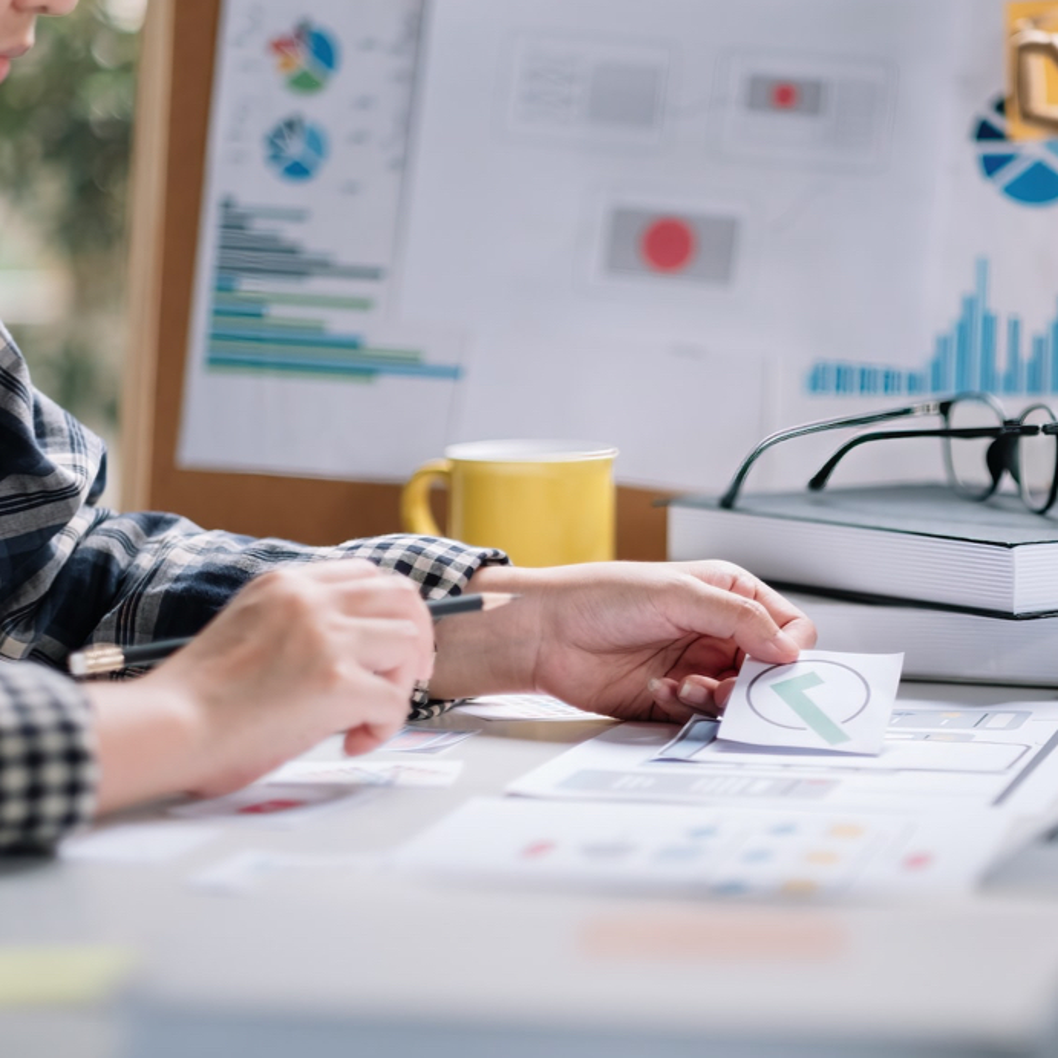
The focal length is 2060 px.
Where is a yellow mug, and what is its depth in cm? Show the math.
Position in the image: (521, 499)
Edges: (404, 490), (614, 506)
Size in the image = √((614 - 404)² + (506 - 490)²) = 211 px
Actual size ≈ 10.2 cm
Distance from the camera = focal length × actual size / size in the image = 2060 × 10.2 / 211 = 99.6 cm
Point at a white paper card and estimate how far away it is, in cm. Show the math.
Position in the image: (368, 773)
Edges: (265, 777), (461, 770)
Size in the image = √((461 - 265)² + (777 - 770)²) = 196 px
Actual size ≈ 7.0 cm
Distance from the camera = focal length × actual size / size in the image = 2060 × 7.0 / 196 = 73.6 cm
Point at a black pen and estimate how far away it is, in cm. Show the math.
Position in the image: (169, 646)
Edges: (68, 665), (515, 597)
Size in the image = √((515 - 68)² + (665 - 597)²) = 452 px
Actual size ≈ 16.1 cm
Distance from the camera = focal length × actual size / size in the image = 2060 × 16.1 / 452 = 73.4 cm
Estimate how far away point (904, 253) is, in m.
1.087
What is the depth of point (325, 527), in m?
1.164
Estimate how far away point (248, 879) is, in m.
0.634
